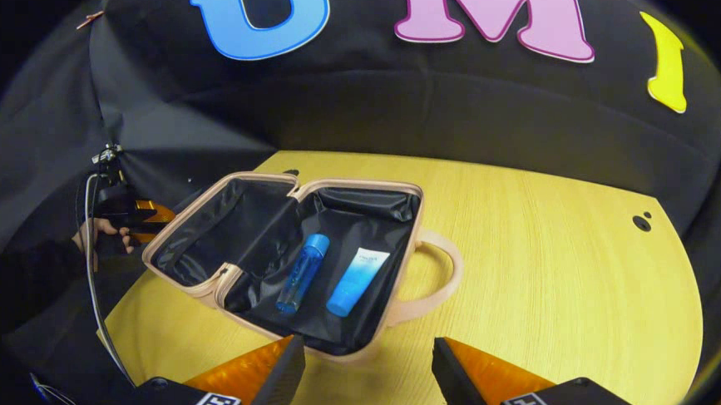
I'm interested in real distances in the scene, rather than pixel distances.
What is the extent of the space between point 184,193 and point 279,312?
0.68 m

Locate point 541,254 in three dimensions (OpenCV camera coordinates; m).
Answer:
(0.294, 0.087, 0.351)

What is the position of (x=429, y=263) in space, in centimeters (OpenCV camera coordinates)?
(10.6, 10.4, 38.8)

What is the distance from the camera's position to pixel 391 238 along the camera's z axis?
17.18 inches

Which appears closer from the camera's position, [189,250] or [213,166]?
[189,250]

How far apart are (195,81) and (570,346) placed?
0.98 m

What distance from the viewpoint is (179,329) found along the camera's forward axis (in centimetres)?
32.9

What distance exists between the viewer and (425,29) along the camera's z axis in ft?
1.17

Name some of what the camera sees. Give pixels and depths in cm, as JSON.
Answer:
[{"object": "tube", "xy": [358, 281], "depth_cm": 36.0}, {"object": "suitcase", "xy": [294, 257], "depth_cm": 43.2}]

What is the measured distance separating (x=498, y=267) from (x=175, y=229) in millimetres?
600

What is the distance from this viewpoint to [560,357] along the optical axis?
20.7 cm

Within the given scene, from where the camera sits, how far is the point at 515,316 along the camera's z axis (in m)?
0.28

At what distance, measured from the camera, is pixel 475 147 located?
1.786ft

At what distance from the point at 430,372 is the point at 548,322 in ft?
0.59

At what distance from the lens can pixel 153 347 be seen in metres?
0.30

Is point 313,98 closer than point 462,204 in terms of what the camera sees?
No

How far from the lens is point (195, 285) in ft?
1.13

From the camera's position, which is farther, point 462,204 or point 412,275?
point 462,204
